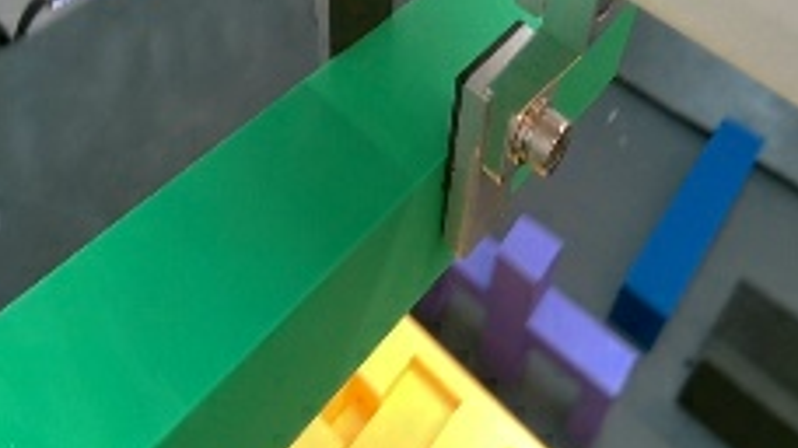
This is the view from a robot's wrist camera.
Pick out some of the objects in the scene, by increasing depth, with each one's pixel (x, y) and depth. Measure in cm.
1. purple plastic block: [526, 260]; 34.0 cm
2. purple plastic block: [558, 330]; 35.5 cm
3. blue rectangular block: [659, 278]; 41.2 cm

